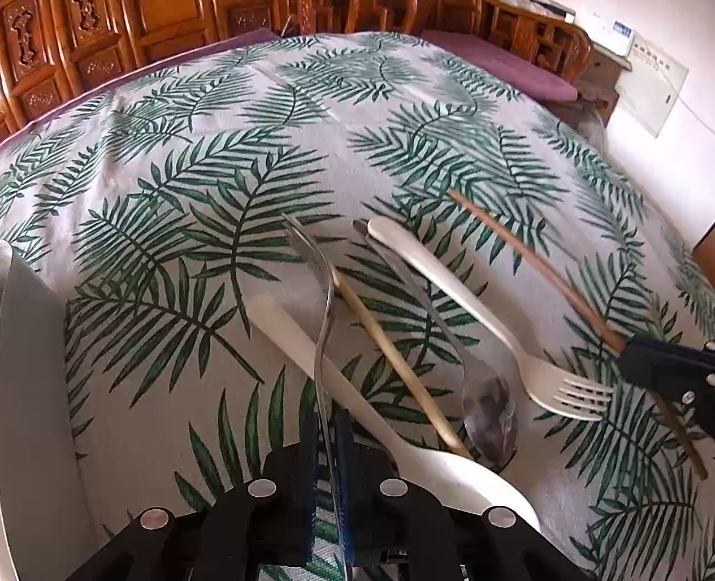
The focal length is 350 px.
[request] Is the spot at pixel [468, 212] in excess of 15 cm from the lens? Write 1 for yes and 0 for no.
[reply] 1
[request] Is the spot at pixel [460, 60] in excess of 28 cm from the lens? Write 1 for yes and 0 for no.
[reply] 1
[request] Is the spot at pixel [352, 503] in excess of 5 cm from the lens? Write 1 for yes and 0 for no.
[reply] 1
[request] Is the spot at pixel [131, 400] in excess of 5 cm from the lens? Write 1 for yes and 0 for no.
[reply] 1
